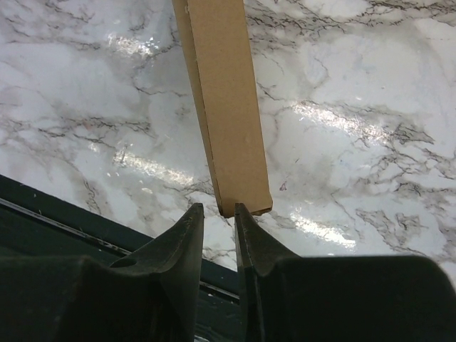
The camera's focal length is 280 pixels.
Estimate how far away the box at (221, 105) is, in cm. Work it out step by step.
Physical size ~ 3.3 cm
Edges: (196, 110), (256, 100)
Apparent size = sqrt((256 - 196)**2 + (110 - 100)**2) = 61 px
Distance from the camera = focal length * physical size / apparent size = 280 * 3.3 / 61 = 15.1 cm
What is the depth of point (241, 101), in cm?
14.8
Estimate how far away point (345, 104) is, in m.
0.276
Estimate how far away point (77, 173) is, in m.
0.308
